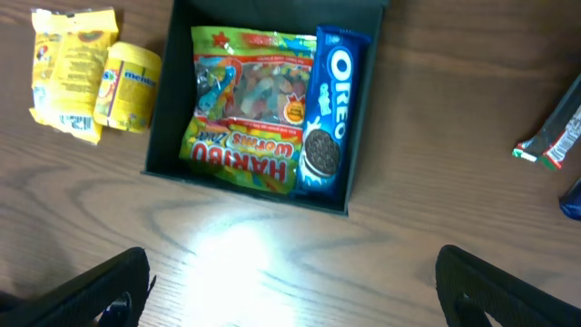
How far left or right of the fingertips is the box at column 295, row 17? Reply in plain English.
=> The horizontal offset in the image from the tool tip to the box is 0.2 inches to the right.
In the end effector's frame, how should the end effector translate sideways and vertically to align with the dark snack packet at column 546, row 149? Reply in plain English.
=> To line the gripper up with the dark snack packet at column 546, row 149 in its own frame, it should move 9.4 inches to the right and 1.2 inches down.
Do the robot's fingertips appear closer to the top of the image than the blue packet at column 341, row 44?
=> No.
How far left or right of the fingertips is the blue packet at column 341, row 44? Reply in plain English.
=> The horizontal offset in the image from the tool tip to the blue packet at column 341, row 44 is 2.0 inches to the right.
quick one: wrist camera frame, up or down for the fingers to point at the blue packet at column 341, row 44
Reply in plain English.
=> Pointing the TCP at the blue packet at column 341, row 44 means moving it in the image up.
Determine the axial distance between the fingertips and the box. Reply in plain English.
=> The forward offset of the box from the gripper's fingertips along the gripper's axis is 9.7 inches.
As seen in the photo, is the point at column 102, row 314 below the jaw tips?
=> Yes.
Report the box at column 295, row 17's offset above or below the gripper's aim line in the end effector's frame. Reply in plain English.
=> The gripper's vertical error to the box at column 295, row 17, expressed in its own frame, is 3.2 inches up.
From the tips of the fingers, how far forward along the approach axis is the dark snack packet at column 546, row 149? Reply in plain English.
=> The approach depth from the fingertips to the dark snack packet at column 546, row 149 is about 7.2 inches.
